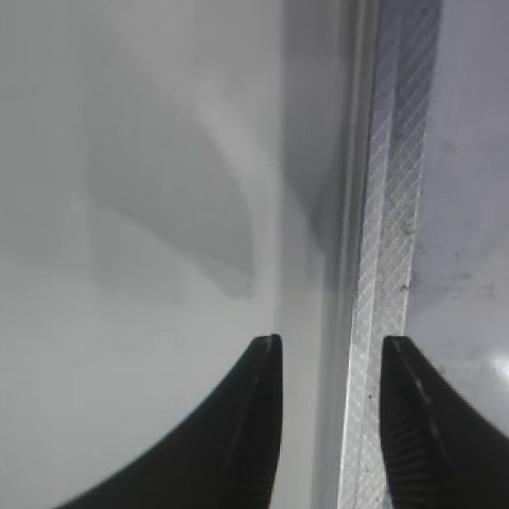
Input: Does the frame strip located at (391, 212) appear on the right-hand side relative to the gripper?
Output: yes
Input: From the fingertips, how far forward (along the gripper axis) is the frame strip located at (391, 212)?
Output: Moving straight along its axis, the tool tip reaches the level of the frame strip located at (391, 212) after 2.4 cm.
